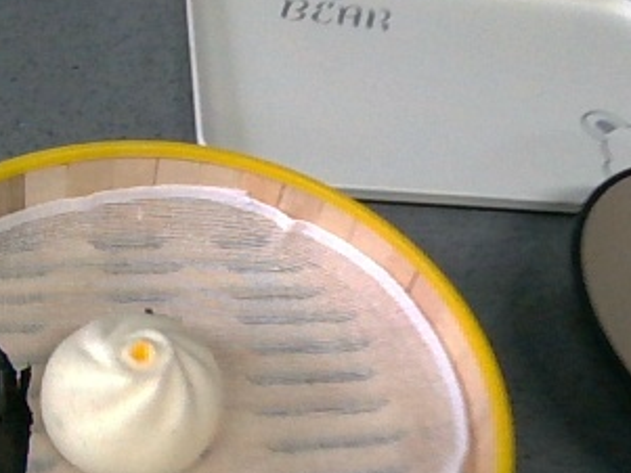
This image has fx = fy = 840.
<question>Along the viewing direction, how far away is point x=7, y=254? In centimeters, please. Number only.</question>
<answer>30.6</answer>
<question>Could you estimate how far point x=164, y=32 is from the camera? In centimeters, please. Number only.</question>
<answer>51.9</answer>
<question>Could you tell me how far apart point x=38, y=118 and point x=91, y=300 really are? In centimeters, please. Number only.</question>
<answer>15.4</answer>
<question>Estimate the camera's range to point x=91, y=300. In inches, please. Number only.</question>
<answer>12.2</answer>
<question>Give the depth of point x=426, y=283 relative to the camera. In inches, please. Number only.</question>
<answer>12.2</answer>
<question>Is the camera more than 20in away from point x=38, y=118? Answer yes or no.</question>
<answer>no</answer>
